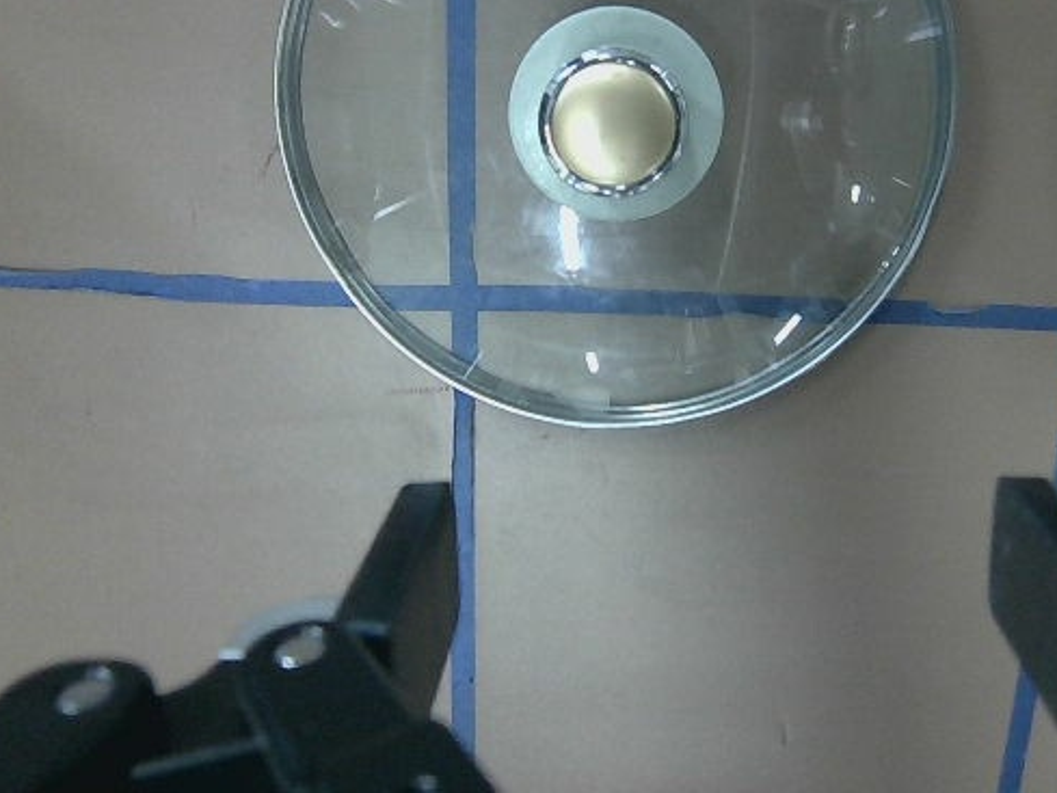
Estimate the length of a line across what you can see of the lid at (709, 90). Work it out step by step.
Real span ≈ 23.7 cm
Edge pixels: (277, 90), (952, 90)
Span in the image = 952 - 277 = 675 px
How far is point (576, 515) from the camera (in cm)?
40.2
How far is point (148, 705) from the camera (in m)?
0.10
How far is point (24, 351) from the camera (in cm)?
38.1
